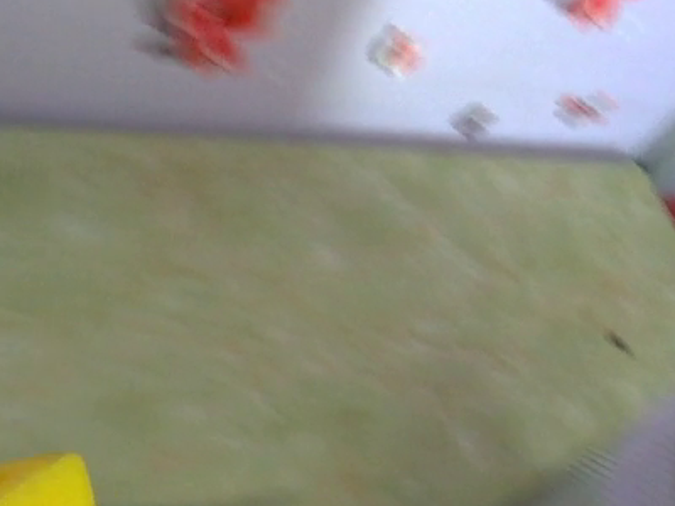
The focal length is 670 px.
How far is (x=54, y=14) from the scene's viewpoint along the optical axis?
17.48 inches

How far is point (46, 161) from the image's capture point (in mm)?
487

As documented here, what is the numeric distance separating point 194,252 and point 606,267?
415mm

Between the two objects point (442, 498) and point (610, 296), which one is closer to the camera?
point (442, 498)

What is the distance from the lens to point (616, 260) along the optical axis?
0.670 metres

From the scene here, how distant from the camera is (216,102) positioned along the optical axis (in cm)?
54.8

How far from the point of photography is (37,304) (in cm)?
43.0

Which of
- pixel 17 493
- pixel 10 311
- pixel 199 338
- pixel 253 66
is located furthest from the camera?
pixel 253 66

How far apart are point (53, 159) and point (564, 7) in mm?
430

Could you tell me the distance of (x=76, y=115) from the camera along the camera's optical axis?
1.709 ft

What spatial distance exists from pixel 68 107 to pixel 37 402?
0.738 ft

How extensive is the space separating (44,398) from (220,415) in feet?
0.331

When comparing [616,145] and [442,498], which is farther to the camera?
[616,145]

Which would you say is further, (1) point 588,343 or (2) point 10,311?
(1) point 588,343

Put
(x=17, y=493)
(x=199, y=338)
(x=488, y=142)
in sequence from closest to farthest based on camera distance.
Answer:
(x=17, y=493) → (x=199, y=338) → (x=488, y=142)

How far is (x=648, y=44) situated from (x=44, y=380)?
60.4 centimetres

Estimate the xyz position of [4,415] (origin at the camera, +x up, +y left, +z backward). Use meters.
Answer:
(-0.090, 0.184, -0.391)

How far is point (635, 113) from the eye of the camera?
73.9 centimetres

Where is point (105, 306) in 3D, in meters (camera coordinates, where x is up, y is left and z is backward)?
(-0.034, 0.148, -0.446)

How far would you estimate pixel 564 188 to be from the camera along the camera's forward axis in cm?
70.4

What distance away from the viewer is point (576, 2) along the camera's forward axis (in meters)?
0.557

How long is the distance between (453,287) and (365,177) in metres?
0.126

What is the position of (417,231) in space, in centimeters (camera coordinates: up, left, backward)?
(1.9, -7.2, -58.4)
